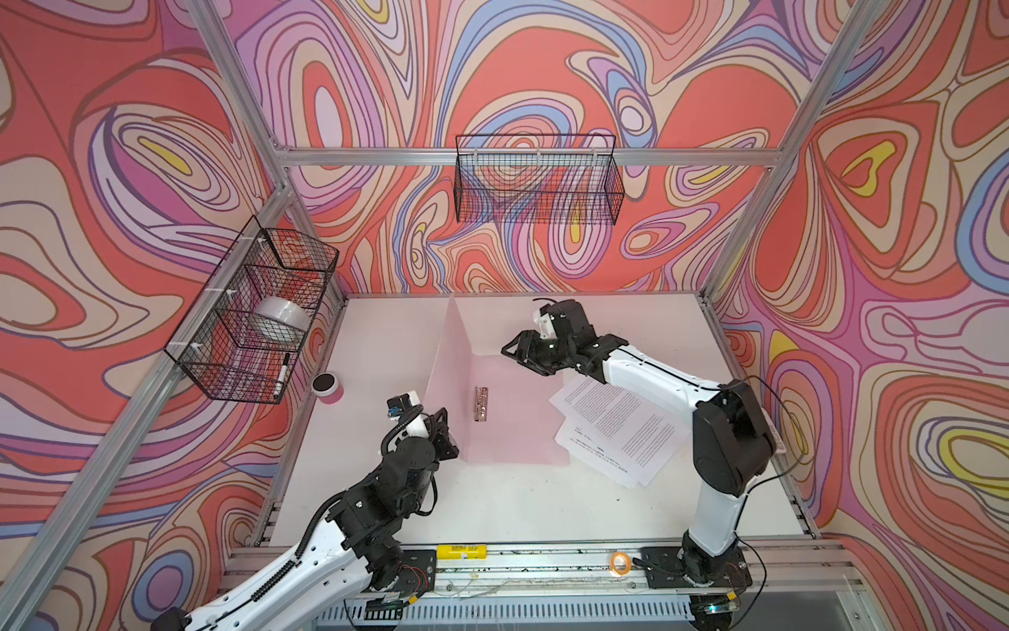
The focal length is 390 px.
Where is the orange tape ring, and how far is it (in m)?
(621, 563), 0.758 m
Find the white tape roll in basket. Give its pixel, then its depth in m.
(285, 312), 0.739 m
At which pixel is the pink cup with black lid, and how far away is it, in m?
(325, 385), 0.950 m
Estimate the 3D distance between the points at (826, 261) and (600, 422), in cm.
59.5
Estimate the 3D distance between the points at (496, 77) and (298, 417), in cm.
94.9
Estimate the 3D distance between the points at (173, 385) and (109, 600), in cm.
29.6
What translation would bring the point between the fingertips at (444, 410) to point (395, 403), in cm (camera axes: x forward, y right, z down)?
-12.5, -6.1, -3.8
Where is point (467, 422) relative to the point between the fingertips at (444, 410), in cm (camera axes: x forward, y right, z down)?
18.8, 2.8, 6.7
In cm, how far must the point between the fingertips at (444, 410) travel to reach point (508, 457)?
22.1
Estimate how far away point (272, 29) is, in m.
0.745
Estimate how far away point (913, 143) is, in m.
0.641
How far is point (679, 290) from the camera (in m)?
1.297
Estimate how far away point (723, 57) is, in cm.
80.1
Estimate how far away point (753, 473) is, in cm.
50.1
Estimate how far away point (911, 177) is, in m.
0.646
